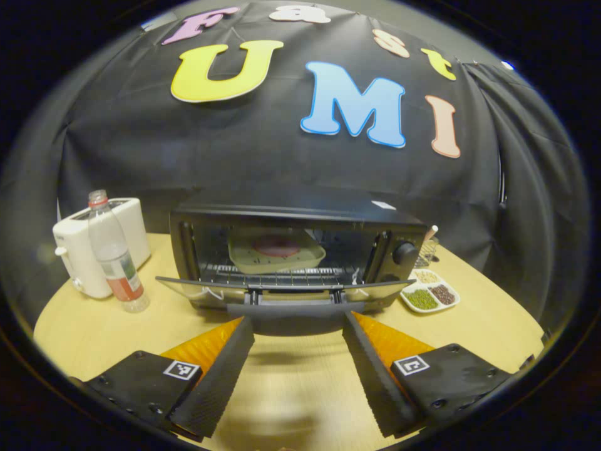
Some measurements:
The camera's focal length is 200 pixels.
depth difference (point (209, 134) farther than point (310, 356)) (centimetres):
23.6
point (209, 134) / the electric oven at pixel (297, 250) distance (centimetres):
43.6
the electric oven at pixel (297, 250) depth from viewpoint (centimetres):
43.2
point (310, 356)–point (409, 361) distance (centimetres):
23.0
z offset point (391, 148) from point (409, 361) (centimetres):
48.8
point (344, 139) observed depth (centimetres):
52.8
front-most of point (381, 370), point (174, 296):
point (381, 370)
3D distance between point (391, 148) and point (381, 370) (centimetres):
65.3
